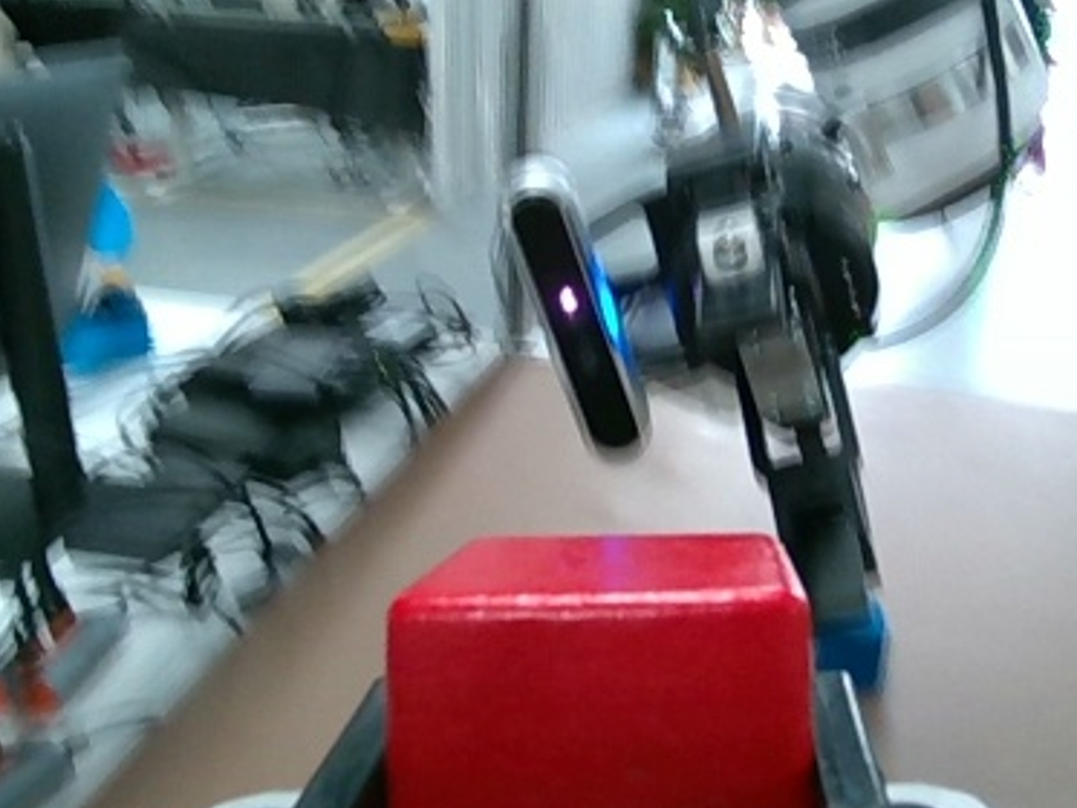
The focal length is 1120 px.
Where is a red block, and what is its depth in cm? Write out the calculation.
Pixel: (602, 760)
Opposite edges: (391, 763), (812, 763)
Size in pixels = 812 − 391 = 421 px
Physical size ≈ 4.9 cm
Depth = focal length × physical size ÷ size in pixels = 1120 × 4.9 ÷ 421 = 13.0 cm
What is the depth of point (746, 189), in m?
0.45
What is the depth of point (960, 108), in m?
0.46
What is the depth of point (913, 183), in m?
0.48
